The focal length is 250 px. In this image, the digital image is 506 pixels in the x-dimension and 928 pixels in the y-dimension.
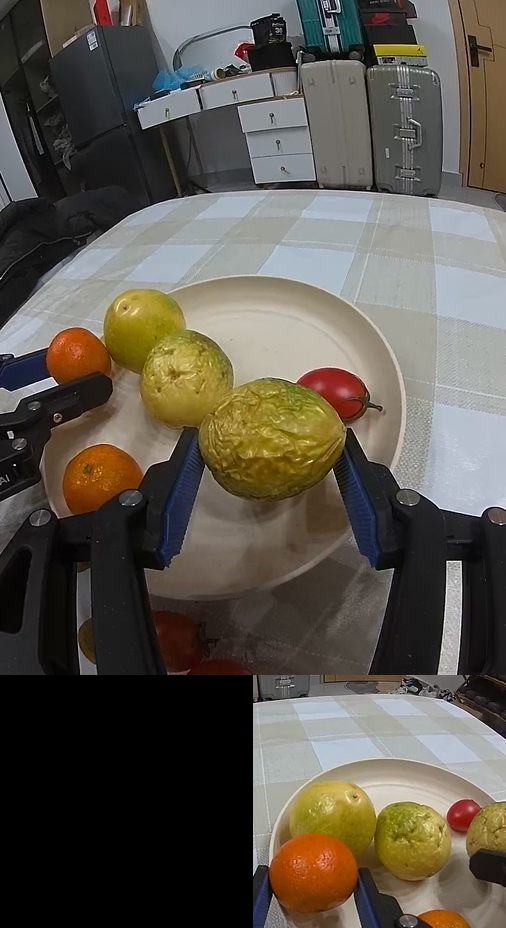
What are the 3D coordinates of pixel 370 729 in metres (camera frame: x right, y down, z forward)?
(-0.010, -0.100, 0.336)

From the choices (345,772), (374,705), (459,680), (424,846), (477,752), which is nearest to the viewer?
(424,846)

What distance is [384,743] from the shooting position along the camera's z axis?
1.020 feet

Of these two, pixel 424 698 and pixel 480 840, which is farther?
pixel 424 698

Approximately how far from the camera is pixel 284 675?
1.38m

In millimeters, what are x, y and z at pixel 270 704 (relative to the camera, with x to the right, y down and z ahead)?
(-179, -171, 371)

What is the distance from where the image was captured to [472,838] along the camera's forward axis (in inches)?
6.21

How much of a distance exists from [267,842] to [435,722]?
33.6 cm

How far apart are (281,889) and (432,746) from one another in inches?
11.13

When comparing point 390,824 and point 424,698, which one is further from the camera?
point 424,698

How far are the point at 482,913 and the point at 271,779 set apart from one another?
218mm

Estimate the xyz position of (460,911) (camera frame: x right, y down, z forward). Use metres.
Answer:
(0.059, 0.072, 0.151)

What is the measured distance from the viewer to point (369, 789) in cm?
22.0

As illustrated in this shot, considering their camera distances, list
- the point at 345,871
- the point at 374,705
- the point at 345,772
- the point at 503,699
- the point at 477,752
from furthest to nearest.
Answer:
the point at 503,699 > the point at 374,705 > the point at 477,752 > the point at 345,772 > the point at 345,871

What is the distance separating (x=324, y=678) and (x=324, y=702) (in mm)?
1963

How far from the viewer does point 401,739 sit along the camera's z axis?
329mm

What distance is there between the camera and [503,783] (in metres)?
0.29

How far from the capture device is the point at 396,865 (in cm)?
14.2

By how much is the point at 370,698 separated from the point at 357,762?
10.91 inches

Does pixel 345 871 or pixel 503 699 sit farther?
pixel 503 699

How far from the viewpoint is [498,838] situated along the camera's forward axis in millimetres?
140

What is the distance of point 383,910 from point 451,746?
0.971 ft

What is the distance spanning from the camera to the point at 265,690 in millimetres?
1398
